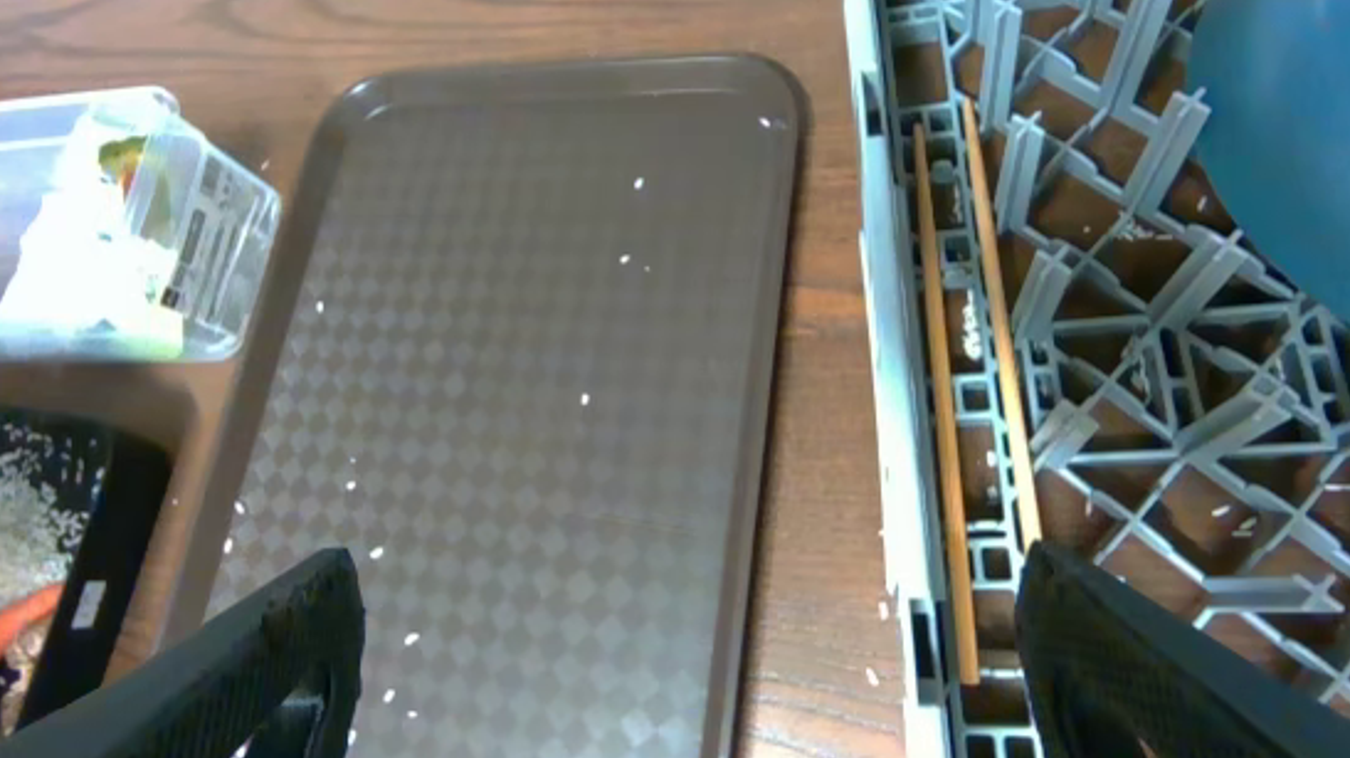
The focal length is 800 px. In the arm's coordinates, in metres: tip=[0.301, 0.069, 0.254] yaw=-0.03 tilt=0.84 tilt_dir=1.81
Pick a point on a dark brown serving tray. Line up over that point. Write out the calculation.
Dark brown serving tray: pixel (497, 420)
Where the gripper would land: (869, 626)
Error right in the picture ≈ -0.177 m
Error up in the picture ≈ 0.096 m
Picture right, in the arm's axes = (cos(yaw), sin(yaw)) = (cos(-0.03), sin(-0.03)) = (1.000, -0.030)
Picture up, in the arm's axes = (-sin(yaw), cos(yaw)) = (0.030, 1.000)
Move = error right × picture right + error up × picture up = -0.177 × (1.000, -0.030) + 0.096 × (0.030, 1.000) = (-0.174, 0.101) m
New position = tip + move = (0.301, 0.069) + (-0.174, 0.101) = (0.127, 0.170) m
Distance to move = √((-0.174)² + 0.101²) = 0.201 m
Lined up to begin with (within 0.02 m)? 0.201 ≥ 0.02, so no
